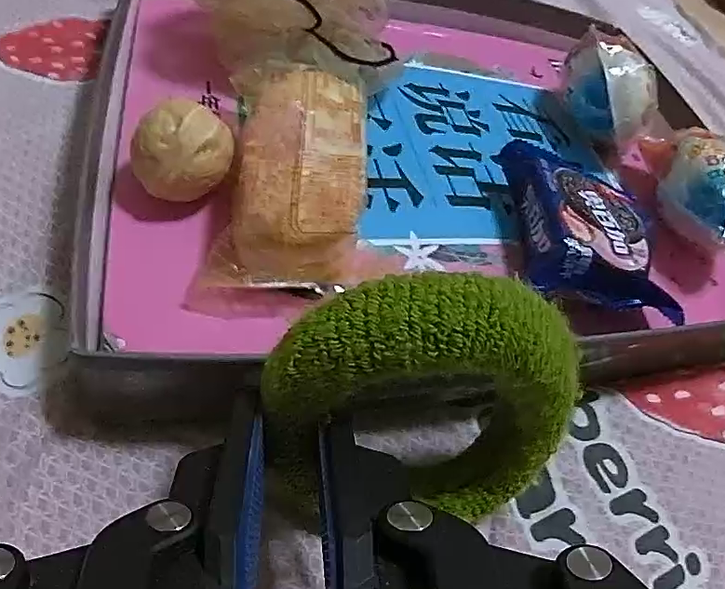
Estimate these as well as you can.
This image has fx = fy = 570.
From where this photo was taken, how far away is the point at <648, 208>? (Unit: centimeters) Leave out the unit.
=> 25.5
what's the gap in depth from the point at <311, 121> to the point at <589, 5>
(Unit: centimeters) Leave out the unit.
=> 22.0
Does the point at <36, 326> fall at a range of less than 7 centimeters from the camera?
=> No
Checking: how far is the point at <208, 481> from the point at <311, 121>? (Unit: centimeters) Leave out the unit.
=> 12.4
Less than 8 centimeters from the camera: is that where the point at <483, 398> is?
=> No
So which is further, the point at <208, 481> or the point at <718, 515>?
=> point at <718, 515>
